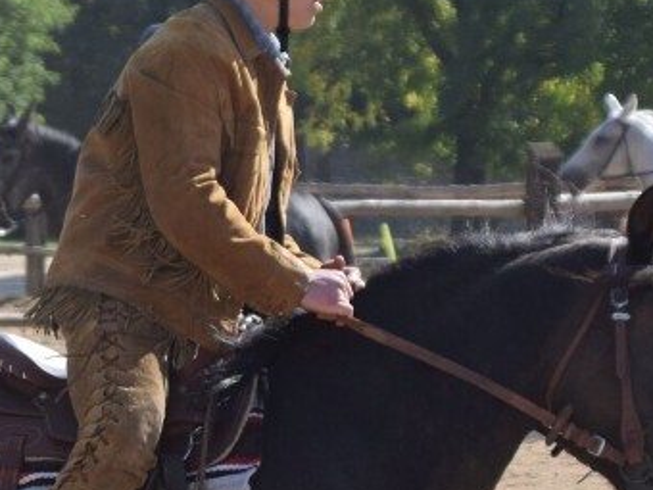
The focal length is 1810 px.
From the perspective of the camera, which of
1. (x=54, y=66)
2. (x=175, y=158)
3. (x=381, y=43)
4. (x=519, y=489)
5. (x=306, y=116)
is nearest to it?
(x=175, y=158)

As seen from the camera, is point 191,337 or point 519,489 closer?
point 191,337

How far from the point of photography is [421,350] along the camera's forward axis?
405 cm

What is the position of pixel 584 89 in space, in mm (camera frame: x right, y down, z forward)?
(3894, -2360, 27952)

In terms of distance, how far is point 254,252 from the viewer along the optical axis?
380 centimetres

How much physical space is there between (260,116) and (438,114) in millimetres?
24300

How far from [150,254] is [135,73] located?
1.32 ft

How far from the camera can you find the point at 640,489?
12.8ft

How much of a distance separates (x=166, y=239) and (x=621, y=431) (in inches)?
41.3

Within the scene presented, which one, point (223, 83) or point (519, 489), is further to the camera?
point (519, 489)

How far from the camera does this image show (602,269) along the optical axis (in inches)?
158

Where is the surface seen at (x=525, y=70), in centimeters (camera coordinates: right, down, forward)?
(296, -262, 2756)

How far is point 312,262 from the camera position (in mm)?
4219

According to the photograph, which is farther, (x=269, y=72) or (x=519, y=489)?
(x=519, y=489)

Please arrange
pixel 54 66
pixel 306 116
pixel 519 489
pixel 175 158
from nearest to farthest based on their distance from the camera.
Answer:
1. pixel 175 158
2. pixel 519 489
3. pixel 306 116
4. pixel 54 66

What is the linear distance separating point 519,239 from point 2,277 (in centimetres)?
2117

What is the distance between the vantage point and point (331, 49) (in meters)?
29.1

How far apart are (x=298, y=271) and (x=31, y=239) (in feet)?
50.7

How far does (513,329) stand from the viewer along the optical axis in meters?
4.09

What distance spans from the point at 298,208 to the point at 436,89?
57.2 ft

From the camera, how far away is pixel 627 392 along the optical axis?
392 cm

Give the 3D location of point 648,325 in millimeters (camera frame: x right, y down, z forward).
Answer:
(682, 172, 3954)

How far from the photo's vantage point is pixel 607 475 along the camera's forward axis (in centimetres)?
402
